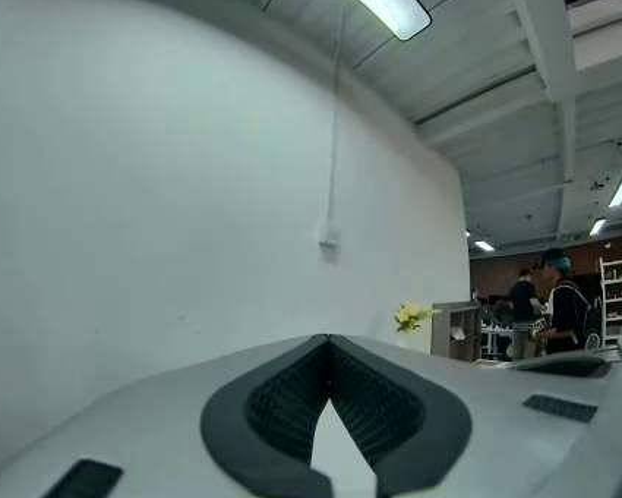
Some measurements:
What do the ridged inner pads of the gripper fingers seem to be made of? They look like black rubber or a similar flexible plastic.
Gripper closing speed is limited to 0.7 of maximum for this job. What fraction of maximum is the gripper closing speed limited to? 0.7 of maximum
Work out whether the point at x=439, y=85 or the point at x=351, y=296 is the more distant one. The point at x=439, y=85
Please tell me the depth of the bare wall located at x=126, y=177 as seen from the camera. Around 54.9 centimeters
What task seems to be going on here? Unclear; gripper is empty over a white surface
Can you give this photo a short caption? Empty black gripper facing a plain white wall
